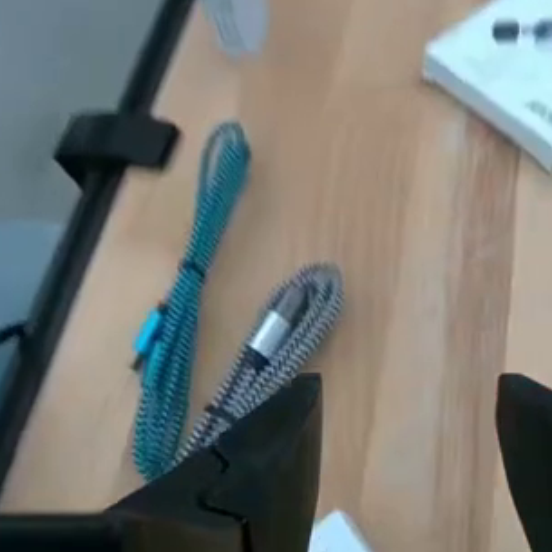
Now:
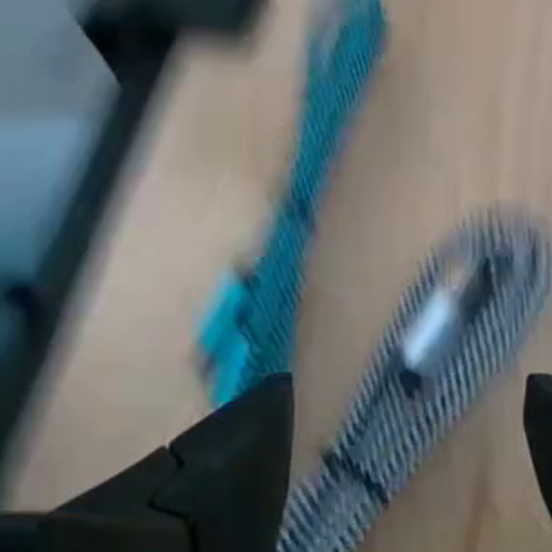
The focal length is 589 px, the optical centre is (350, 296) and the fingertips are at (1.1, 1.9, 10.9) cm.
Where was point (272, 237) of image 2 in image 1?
[178, 283]
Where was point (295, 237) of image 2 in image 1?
[193, 281]
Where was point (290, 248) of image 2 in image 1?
[190, 288]
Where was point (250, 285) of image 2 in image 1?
[165, 311]
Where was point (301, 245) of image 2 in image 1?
[196, 285]
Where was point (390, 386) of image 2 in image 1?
[247, 365]
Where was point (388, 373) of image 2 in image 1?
[246, 358]
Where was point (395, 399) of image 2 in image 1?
[244, 367]
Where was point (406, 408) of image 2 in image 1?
[250, 372]
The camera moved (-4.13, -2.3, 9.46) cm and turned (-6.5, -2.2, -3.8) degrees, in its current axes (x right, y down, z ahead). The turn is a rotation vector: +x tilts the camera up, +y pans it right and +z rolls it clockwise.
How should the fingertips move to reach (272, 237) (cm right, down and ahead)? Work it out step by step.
Match in image 1: (178, 283)
Lens distortion: small
With the camera's turn undone = (178, 283) rotated by (6.5, 2.2, 3.8) degrees = (204, 206)
Disparity in x = 204 - 272 = -68 px
Pixels from centre = 204 - 350 = -146 px
Depth = (focal length * move right - pixels from centre * move ahead) / disparity = (589 * (-4.13) - (-146) * 9.46) / (-68) = (-2432.57 - (-1381.16)) / (-68) = -1051.41 / (-68) = 15.5 cm
Right of the camera = (x - centre x) * depth / focal length = (272 - 350) * 15.5 / 589 = -2.1 cm
Down from the camera = (y - centre y) * depth / focal length = (237 - 296) * 15.5 / 589 = -1.6 cm
Offset = (right, down, depth) - fingertips = (-2.1, -1.6, 15.5) - (1.1, 1.9, 10.9) = (-3.2, -3.5, 4.6) cm
Between the fingers? no
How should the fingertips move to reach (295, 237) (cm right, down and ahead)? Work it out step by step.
Match in image 1: (193, 281)
Lens distortion: small
With the camera's turn undone = (193, 281) rotated by (6.5, 2.2, 3.8) degrees = (219, 204)
Disparity in x = 219 - 295 = -76 px
Pixels from centre = 219 - 350 = -131 px
Depth = (focal length * move right - pixels from centre * move ahead) / disparity = (589 * (-4.13) - (-131) * 9.46) / (-76) = (-2432.57 - (-1239.26)) / (-76) = -1193.31 / (-76) = 15.7 cm
Right of the camera = (x - centre x) * depth / focal length = (295 - 350) * 15.7 / 589 = -1.5 cm
Down from the camera = (y - centre y) * depth / focal length = (237 - 296) * 15.7 / 589 = -1.6 cm
Offset = (right, down, depth) - fingertips = (-1.5, -1.6, 15.7) - (1.1, 1.9, 10.9) = (-2.6, -3.5, 4.8) cm
Between the fingers? no
